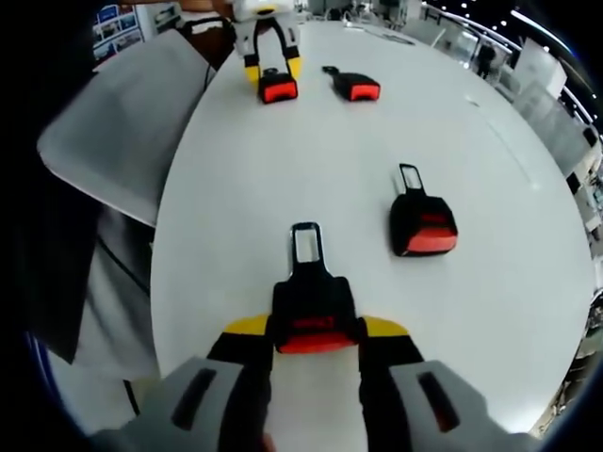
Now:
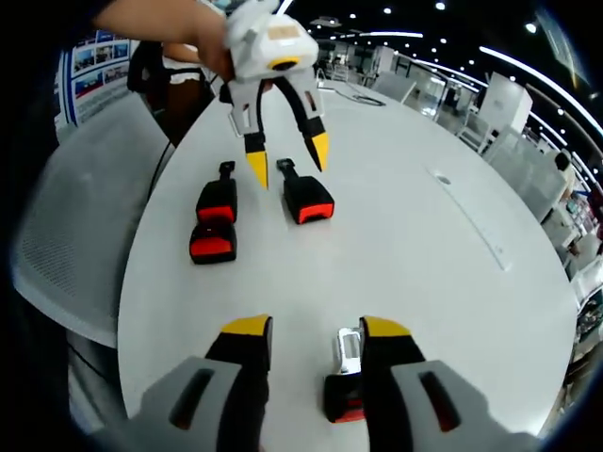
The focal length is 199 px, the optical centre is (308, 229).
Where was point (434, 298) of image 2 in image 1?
[473, 174]
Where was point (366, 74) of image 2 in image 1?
[393, 22]
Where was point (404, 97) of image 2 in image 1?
[434, 42]
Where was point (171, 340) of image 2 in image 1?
[227, 186]
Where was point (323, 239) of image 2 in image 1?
[373, 112]
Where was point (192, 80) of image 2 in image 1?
[215, 27]
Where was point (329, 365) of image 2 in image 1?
[391, 199]
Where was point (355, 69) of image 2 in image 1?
[382, 16]
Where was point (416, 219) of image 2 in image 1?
[450, 118]
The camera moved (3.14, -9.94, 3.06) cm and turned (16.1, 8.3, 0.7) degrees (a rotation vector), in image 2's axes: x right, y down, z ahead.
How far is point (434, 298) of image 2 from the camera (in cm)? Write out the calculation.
Match in image 1: (473, 174)
Lens distortion: too large to triangulate
Depth by eye ~ 19.4 cm
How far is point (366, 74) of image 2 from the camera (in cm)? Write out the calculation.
Match in image 1: (393, 22)
Lens distortion: too large to triangulate
Depth by eye ~ 406.8 cm
